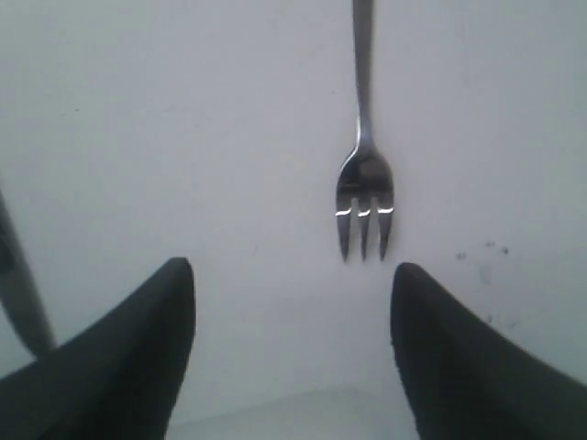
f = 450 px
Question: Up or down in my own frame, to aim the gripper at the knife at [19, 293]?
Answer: down

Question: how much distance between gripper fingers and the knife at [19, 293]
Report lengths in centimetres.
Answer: approximately 16.2cm

